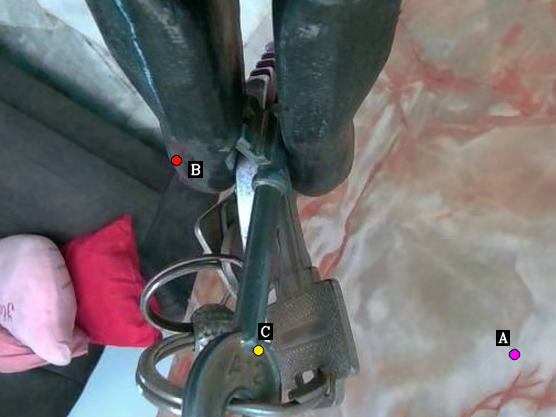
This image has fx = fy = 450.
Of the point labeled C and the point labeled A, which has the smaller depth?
the point labeled C

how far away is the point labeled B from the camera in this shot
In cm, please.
roughly 9.2 centimetres

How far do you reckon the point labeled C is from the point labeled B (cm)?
roughly 4.0 centimetres

